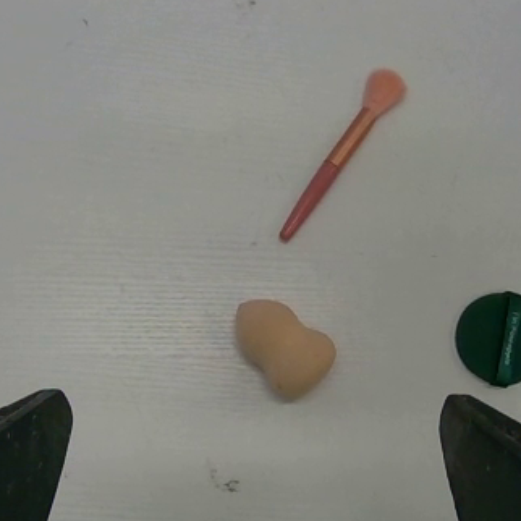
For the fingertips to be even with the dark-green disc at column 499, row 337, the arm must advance 138 millimetres.
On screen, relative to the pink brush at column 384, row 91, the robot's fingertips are lower.
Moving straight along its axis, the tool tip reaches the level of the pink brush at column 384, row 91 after 253 millimetres.
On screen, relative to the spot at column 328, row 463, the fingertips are higher.
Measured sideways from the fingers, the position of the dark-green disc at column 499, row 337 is 127 millimetres right.
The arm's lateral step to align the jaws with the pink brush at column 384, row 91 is 65 millimetres right.
